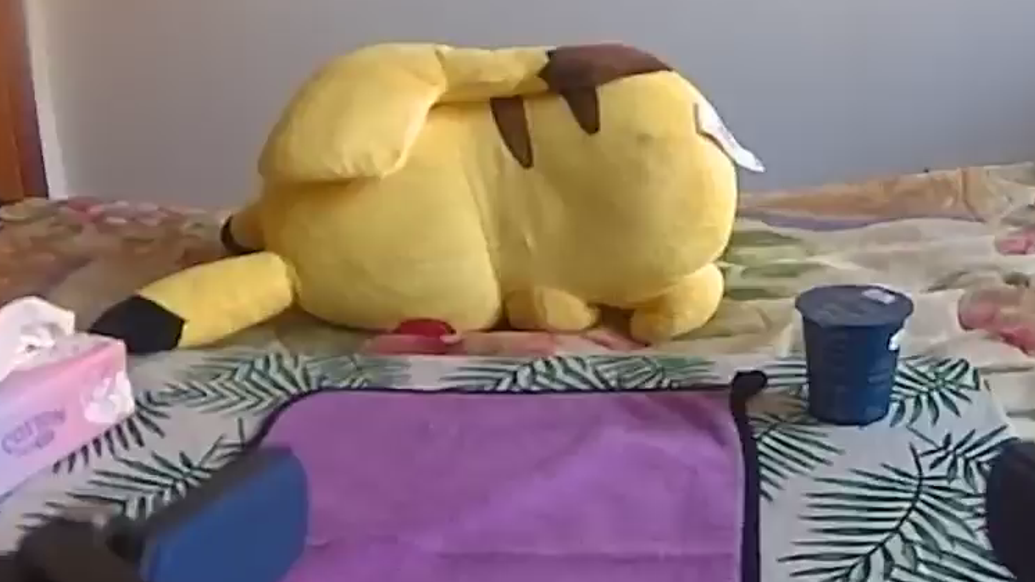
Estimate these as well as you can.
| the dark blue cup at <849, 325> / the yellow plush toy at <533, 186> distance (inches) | 11.4 |
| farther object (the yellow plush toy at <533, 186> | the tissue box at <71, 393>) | yellow plush toy |
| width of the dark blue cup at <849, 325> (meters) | 0.049 |
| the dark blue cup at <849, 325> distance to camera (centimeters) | 52.6 |
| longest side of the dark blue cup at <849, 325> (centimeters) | 7.7 |
